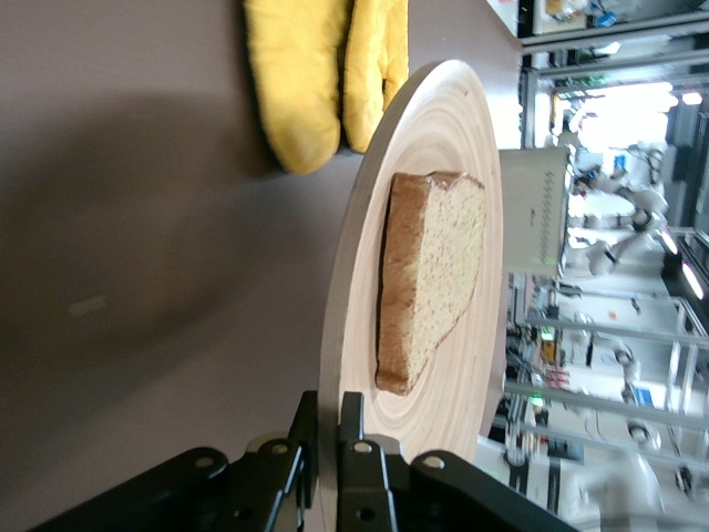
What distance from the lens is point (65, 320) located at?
0.18 metres

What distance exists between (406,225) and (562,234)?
708mm

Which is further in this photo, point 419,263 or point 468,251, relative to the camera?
point 468,251

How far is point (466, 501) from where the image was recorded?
96 millimetres

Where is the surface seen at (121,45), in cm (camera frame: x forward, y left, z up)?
(19.3, 10.7, 10.2)

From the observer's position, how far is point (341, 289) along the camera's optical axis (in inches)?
5.60

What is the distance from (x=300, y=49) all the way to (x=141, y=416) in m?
0.25

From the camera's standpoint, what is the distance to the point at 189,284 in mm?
239

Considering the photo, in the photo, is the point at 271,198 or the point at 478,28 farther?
the point at 478,28

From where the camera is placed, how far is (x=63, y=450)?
0.602 feet

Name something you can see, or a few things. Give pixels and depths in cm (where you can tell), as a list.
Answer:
- bread (432,267): 21.5 cm
- plate (443,166)

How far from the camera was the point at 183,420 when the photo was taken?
242 millimetres

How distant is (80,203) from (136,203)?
0.089 ft

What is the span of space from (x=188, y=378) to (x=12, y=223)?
120 millimetres

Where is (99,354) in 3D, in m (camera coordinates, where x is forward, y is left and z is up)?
(0.194, 0.118, -0.038)

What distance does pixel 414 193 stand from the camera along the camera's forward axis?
195 millimetres

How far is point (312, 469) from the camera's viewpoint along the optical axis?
0.13 meters

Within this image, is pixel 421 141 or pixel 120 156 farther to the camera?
pixel 421 141
